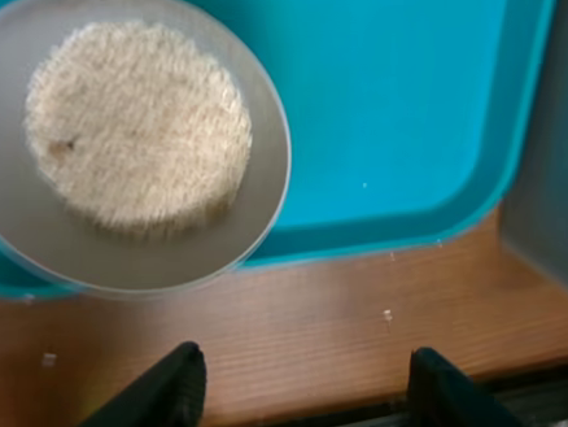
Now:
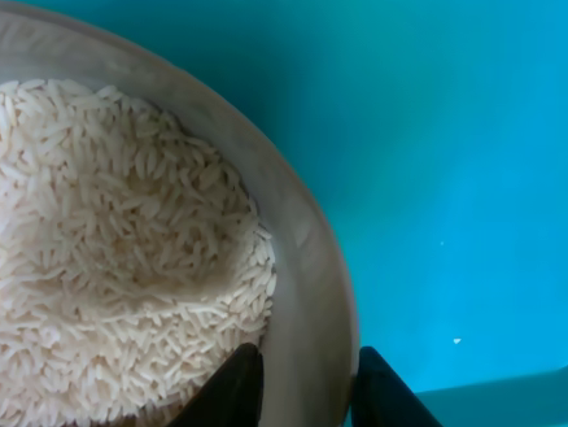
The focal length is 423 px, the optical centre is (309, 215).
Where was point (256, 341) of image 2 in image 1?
[241, 175]
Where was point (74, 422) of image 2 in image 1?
[141, 217]
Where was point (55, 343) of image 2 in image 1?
[133, 167]
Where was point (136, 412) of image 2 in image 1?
[175, 212]
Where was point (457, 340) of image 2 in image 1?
[364, 184]
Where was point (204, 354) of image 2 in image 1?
[213, 179]
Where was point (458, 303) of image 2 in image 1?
[361, 162]
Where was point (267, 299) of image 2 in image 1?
[247, 149]
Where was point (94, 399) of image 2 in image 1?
[152, 202]
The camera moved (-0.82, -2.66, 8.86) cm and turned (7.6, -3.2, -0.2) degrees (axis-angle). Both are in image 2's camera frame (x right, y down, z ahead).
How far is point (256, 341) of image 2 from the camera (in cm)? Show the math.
Same point in image 1: (241, 175)
Lens distortion: small
Corrected for the turn = (241, 175) rotated by (-7.6, 3.2, 0.2) degrees = (265, 231)
Disparity in y = 231 − 341 = -110 px
Pixels from centre = 231 − 215 = 16 px
Depth = (focal length × move down − pixels from centre × move ahead) ÷ disparity = (423 × (-2.66) − 16 × 8.86) ÷ (-110) = (-1125.18 − 141.76) ÷ (-110) = -1266.94 ÷ (-110) = 11.5 cm
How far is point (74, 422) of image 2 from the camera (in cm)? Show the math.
Same point in image 1: (141, 217)
Lens distortion: small
Corrected for the turn = (141, 217) rotated by (-7.6, 3.2, 0.2) degrees = (166, 272)
Disparity in y = 272 − 422 = -150 px
Pixels from centre = 272 − 215 = 57 px
Depth = (focal length × move down − pixels from centre × move ahead) ÷ disparity = (423 × (-2.66) − 57 × 8.86) ÷ (-150) = (-1125.18 − 505.02) ÷ (-150) = -1630.2 ÷ (-150) = 10.9 cm
